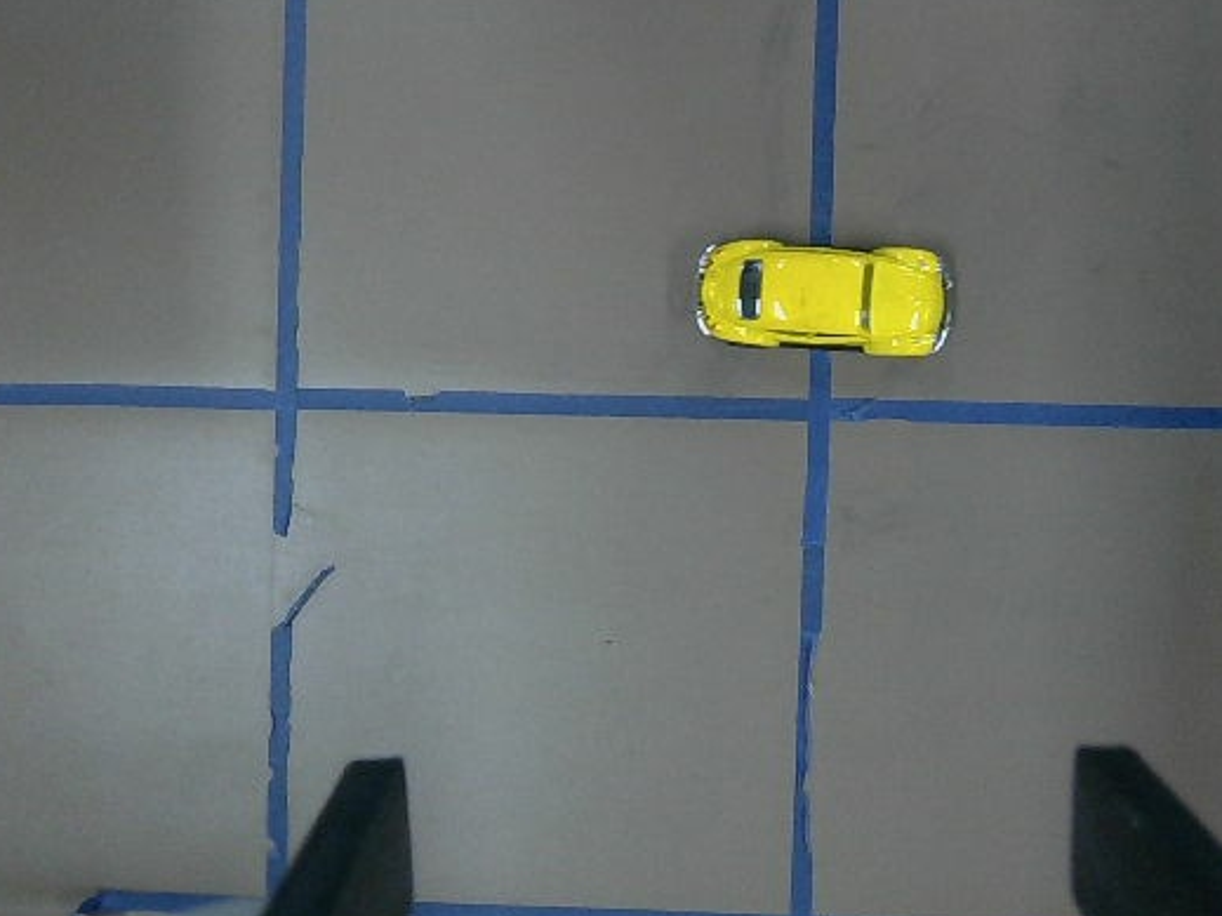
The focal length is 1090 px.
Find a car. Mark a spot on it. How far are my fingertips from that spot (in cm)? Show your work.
Where the fingertips would meet: at (735, 783), depth ≈ 16.0 cm
Car: at (771, 293), depth ≈ 48.2 cm
Forward = object depth - fingertip depth = 48.2 - 16.0 = 32.2 cm
Right of the fingertips ≈ 3.8 cm
Down from the fingertips ≈ -9.6 cm
Total distance = sqrt(forward^2 + right^2 + down^2) = sqrt(32.2^2 + 3.8^2 + (-9.6)^2) = 33.8 cm
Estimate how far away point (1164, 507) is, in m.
0.498
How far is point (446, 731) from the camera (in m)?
0.510
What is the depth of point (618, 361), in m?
0.504
